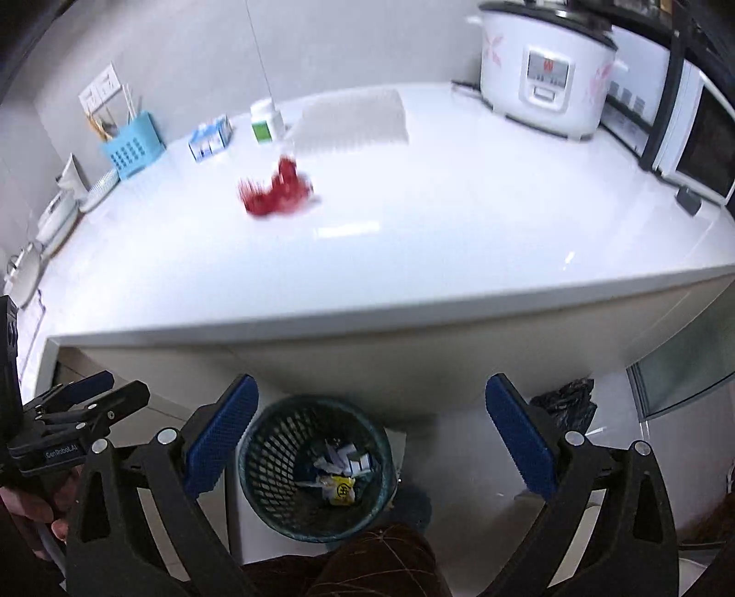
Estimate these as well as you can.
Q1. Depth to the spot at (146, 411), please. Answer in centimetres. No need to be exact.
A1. Maybe 51 centimetres.

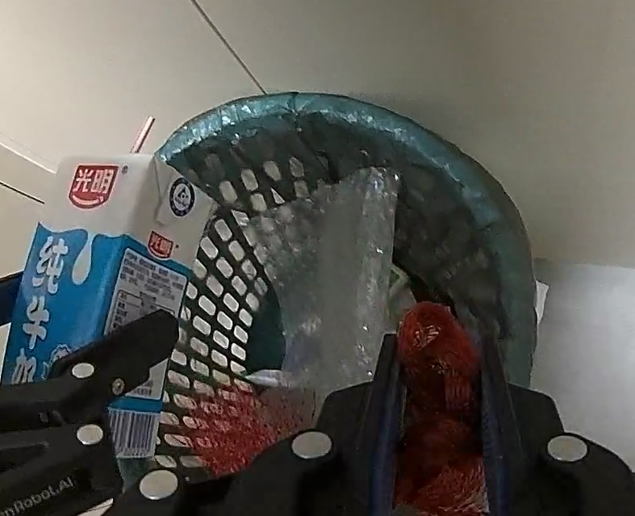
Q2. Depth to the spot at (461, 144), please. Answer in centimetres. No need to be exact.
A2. Maybe 32 centimetres.

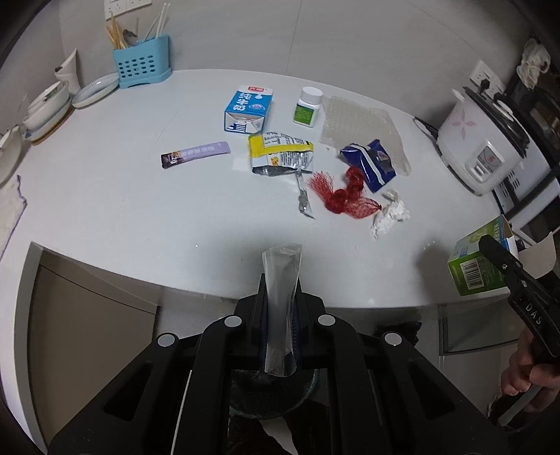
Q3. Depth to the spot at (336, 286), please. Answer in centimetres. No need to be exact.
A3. Maybe 23 centimetres.

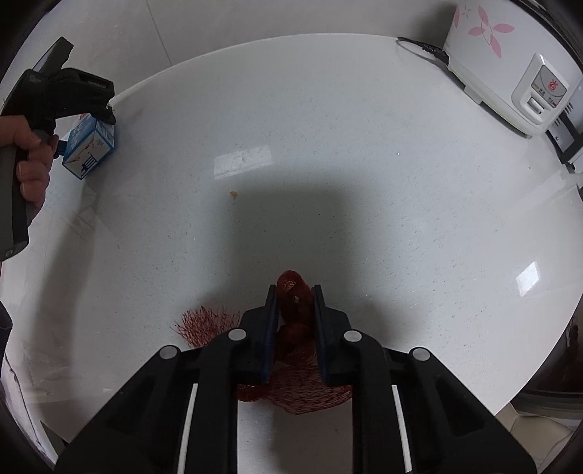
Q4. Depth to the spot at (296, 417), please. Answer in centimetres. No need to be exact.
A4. Maybe 11 centimetres.

